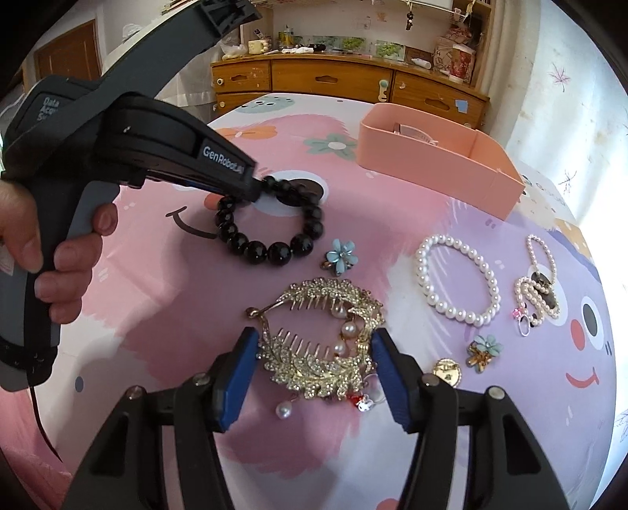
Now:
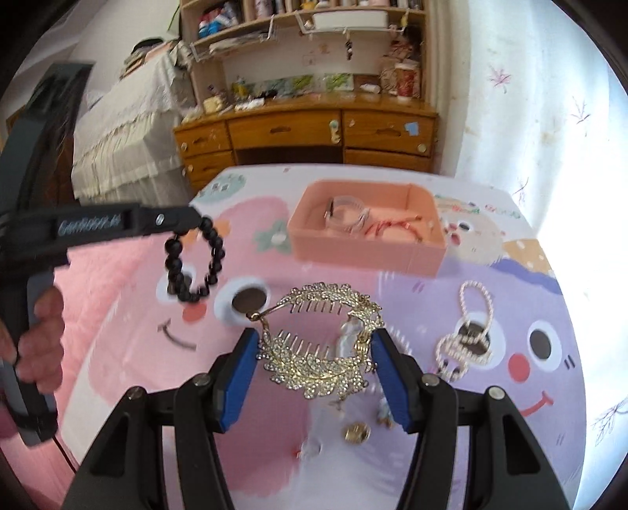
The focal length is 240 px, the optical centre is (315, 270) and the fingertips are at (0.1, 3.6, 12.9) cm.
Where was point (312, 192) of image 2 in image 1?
[378, 112]
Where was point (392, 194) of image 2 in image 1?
[458, 137]
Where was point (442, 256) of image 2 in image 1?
[516, 199]
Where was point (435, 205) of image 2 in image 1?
[505, 155]
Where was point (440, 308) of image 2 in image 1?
[512, 250]
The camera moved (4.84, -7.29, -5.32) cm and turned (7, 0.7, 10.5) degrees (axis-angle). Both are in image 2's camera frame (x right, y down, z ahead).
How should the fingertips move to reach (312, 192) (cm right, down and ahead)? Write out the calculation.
In image 1: (378, 112)
Lens distortion: too large to triangulate
Depth ~ 33.0 cm
Right of the camera ~ -0.4 cm
Down from the camera ~ -11.1 cm
From the fingertips = (right, down, depth) - fingertips = (-0.4, -11.1, 33.0) - (0.1, 3.6, 12.9) = (-0.5, -14.7, 20.1) cm
Is that point where the fingertips would close? no
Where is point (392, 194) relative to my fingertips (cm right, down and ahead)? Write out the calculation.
In image 1: (458, 137)
Lens distortion: too large to triangulate
Depth ~ 32.6 cm
Right of the camera ~ 11.2 cm
Down from the camera ~ -11.1 cm
From the fingertips = (right, down, depth) - fingertips = (11.2, -11.1, 32.6) - (0.1, 3.6, 12.9) = (11.1, -14.7, 19.7) cm
Is that point where the fingertips would close? no
